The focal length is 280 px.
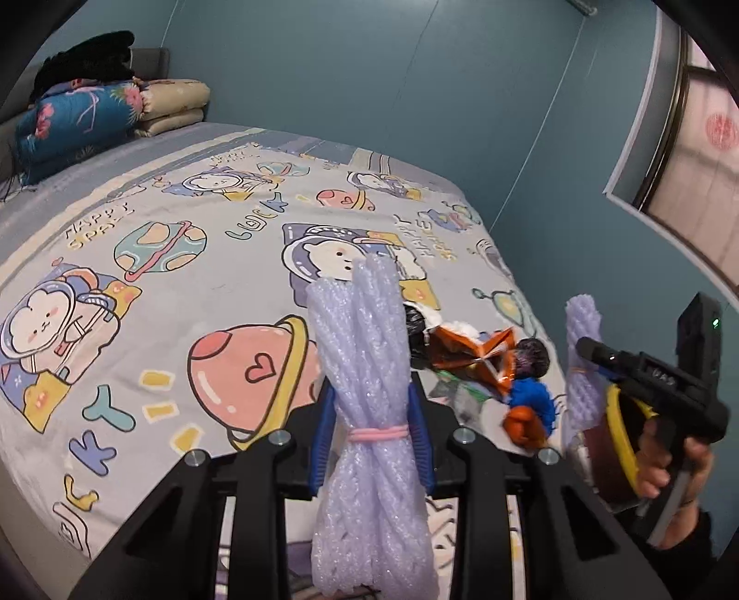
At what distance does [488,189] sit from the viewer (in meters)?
1.562

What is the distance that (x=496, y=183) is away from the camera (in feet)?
5.011

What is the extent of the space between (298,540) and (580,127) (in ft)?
5.586

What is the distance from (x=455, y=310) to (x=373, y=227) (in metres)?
0.281

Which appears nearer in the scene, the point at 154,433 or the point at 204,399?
the point at 154,433

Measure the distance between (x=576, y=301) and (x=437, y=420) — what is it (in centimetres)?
22.5

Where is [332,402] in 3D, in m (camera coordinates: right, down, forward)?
(-0.013, 0.032, 0.098)

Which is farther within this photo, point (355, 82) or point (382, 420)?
point (355, 82)

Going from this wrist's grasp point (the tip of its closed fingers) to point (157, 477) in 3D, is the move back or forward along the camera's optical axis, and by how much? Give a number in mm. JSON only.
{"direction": "forward", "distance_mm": 26}

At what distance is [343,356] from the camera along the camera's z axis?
104 millimetres

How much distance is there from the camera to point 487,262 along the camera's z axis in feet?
2.276

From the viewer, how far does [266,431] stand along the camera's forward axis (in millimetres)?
235

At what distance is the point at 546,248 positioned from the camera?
3.606 feet

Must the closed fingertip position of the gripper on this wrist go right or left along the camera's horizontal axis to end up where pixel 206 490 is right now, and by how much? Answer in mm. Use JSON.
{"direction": "left", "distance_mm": 39}

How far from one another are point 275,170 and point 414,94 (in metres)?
1.089

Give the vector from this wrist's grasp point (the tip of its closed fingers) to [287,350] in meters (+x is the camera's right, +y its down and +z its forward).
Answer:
(-0.094, 0.008, 0.186)

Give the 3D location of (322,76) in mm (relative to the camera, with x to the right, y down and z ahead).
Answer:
(-277, -1391, 1217)

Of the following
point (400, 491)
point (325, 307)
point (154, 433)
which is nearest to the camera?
point (400, 491)

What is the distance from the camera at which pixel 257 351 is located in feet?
0.981

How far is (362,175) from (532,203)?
967 mm

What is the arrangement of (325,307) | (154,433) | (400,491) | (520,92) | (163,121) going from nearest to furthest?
(400,491) → (325,307) → (154,433) → (163,121) → (520,92)

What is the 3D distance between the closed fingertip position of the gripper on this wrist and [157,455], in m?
0.206

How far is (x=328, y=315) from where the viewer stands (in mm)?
110

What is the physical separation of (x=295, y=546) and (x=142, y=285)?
0.370 meters

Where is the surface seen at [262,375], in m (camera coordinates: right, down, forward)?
(-0.112, 0.065, 0.278)

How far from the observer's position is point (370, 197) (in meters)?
0.782

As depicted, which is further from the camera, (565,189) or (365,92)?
(365,92)
